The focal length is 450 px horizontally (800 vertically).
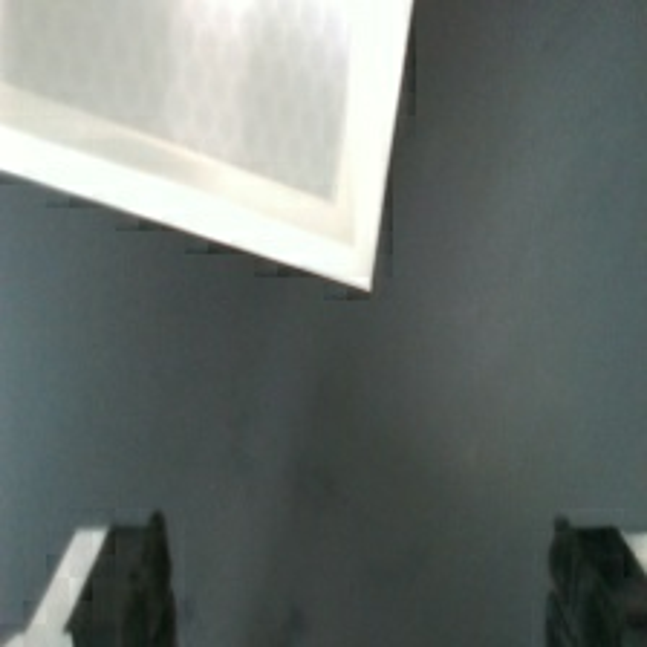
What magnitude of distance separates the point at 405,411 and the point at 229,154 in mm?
76

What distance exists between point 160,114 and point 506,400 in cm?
12.5

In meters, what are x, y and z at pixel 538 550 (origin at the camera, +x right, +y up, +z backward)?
(0.080, -0.050, -0.175)

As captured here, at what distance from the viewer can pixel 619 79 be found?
5.81 inches

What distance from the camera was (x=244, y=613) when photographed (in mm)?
164

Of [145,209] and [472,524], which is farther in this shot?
[472,524]

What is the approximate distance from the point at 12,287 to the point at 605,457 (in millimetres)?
203

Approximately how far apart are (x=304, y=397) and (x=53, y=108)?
87 millimetres

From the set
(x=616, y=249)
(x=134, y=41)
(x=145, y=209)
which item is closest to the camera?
(x=145, y=209)

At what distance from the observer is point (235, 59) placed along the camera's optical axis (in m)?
0.130

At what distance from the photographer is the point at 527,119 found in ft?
0.480

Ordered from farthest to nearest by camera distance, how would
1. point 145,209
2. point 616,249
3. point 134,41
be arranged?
point 616,249
point 134,41
point 145,209

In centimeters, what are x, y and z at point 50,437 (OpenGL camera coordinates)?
(-8.7, -2.1, -14.4)

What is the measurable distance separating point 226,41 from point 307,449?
0.077m

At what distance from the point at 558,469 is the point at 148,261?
14.9 centimetres

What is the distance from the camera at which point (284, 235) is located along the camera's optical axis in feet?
0.323

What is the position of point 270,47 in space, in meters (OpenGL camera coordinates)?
(-0.017, 0.044, -0.131)

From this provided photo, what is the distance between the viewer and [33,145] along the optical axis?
90 mm

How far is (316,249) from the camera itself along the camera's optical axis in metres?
0.100

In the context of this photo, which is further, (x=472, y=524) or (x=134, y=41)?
(x=472, y=524)

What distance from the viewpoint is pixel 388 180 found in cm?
14.4

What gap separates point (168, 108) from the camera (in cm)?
13.0
